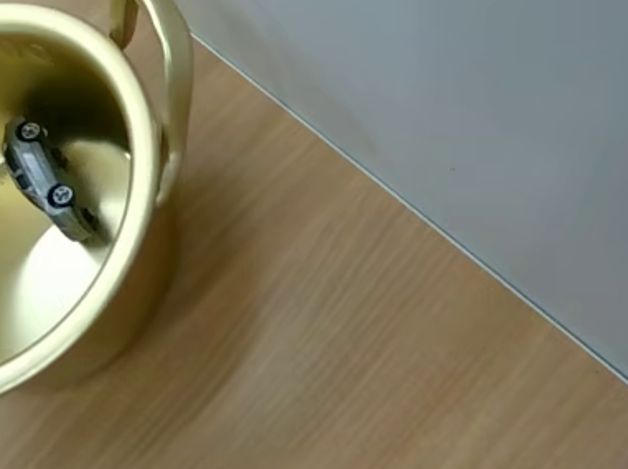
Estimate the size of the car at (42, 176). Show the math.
True size ≈ 6.1 cm
Edge pixels: (12, 123), (81, 243)
Apparent size = √((81 - 12)² + (243 - 123)²) = 138 px
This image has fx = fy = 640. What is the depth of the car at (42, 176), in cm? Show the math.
Depth = focal length × true size / apparent size = 640 × 6.1 / 138 = 28.3 cm
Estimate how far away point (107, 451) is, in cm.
27.4
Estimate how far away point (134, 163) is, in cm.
21.7
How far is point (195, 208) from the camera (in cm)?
29.3
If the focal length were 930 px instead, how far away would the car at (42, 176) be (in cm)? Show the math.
Depth = focal length × true size / apparent size = 930 × 6.1 / 138 = 41.1 cm
